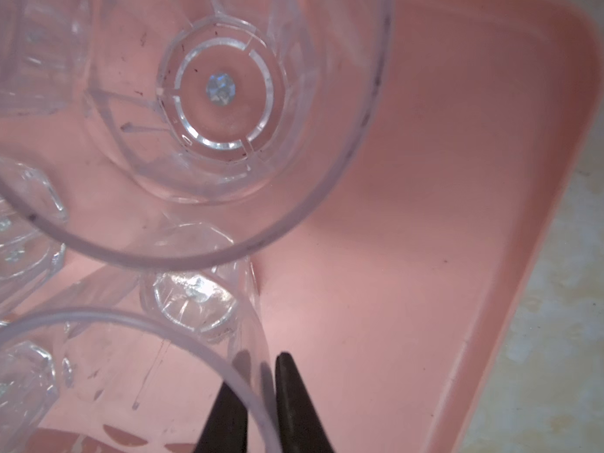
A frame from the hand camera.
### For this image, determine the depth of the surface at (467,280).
Approx. 17.0 centimeters.

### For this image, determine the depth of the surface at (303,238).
Approx. 15.3 centimeters.

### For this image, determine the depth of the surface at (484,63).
Approx. 14.0 centimeters.

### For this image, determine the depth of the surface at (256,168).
Approx. 14.0 centimeters.

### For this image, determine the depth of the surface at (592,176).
Approx. 16.5 centimeters.

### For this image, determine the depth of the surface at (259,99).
Approx. 13.2 centimeters.

